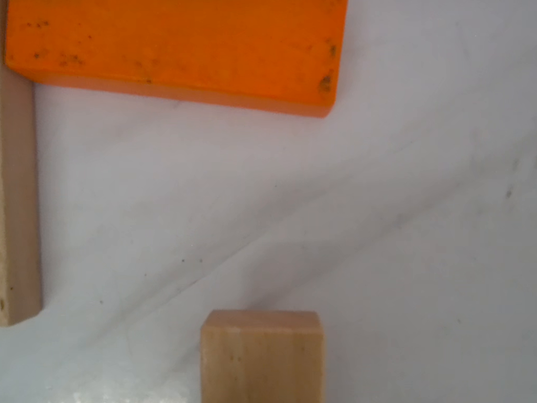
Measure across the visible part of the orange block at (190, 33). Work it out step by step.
Actual size ≈ 8.9 cm
Edge pixels: (8, 11), (341, 52)
Apparent size = √((341 - 8)² + (52 - 11)²) = 336 px
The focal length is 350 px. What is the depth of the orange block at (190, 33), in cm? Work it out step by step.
Depth = focal length × actual size / apparent size = 350 × 8.9 / 336 = 9.3 cm
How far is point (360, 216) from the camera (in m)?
0.106
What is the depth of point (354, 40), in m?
0.103
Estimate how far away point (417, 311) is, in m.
0.108
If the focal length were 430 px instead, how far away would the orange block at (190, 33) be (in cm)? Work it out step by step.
Depth = focal length × actual size / apparent size = 430 × 8.9 / 336 = 11.4 cm
